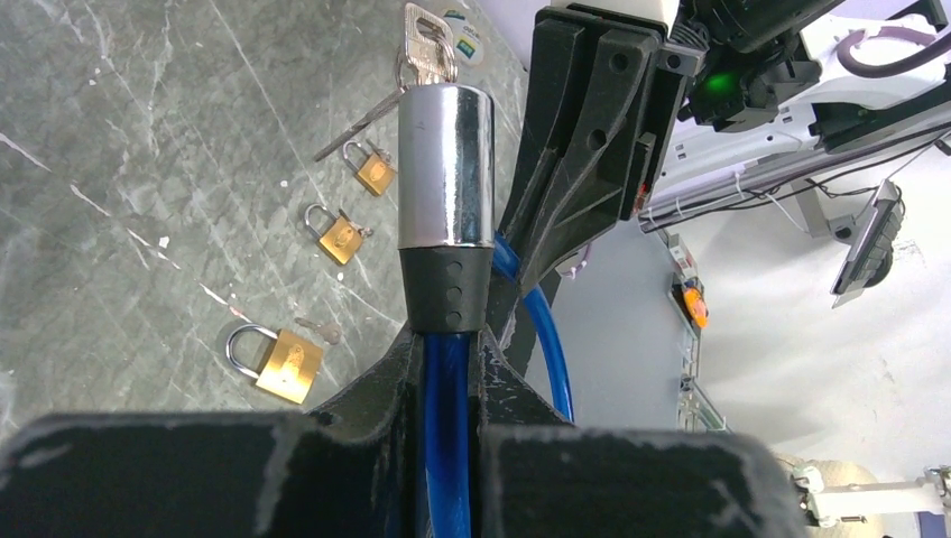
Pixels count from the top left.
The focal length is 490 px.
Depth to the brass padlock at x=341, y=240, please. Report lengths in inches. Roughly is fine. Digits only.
17
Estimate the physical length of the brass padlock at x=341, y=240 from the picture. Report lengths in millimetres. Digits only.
58
